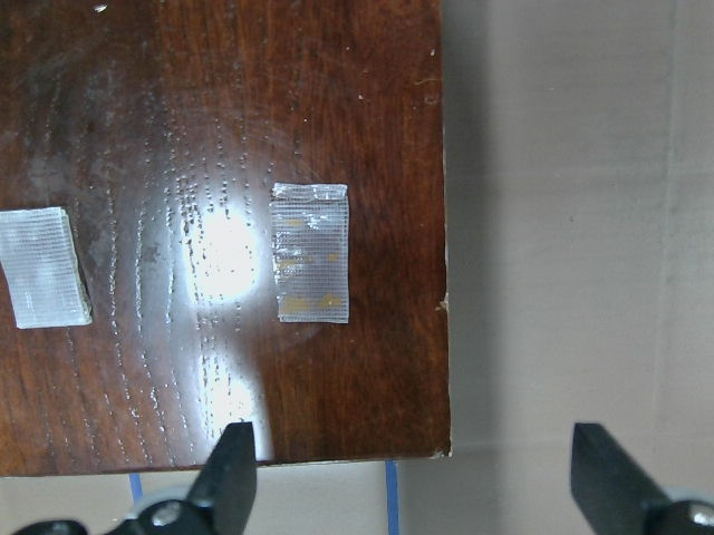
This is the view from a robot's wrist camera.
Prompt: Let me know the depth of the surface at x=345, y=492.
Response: 42.7 centimetres

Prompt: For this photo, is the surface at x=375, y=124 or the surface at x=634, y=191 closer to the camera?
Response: the surface at x=375, y=124

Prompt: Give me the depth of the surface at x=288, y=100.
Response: 19.4 centimetres

